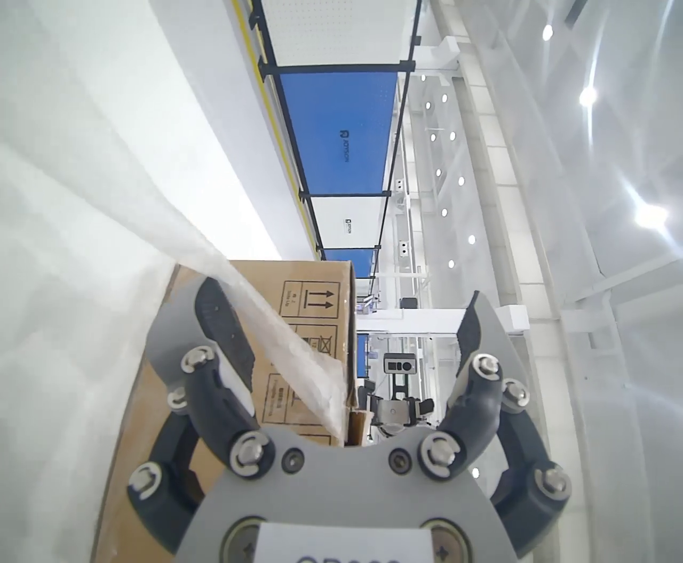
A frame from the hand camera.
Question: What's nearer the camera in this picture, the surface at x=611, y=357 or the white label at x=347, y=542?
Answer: white label at x=347, y=542

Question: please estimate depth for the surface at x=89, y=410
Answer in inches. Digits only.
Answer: 5.9

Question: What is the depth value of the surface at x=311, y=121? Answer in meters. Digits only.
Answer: 2.297

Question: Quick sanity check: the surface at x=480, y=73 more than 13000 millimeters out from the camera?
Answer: nope

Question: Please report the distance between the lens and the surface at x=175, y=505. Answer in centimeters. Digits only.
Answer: 6.0

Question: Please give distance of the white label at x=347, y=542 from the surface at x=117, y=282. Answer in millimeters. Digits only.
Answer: 214

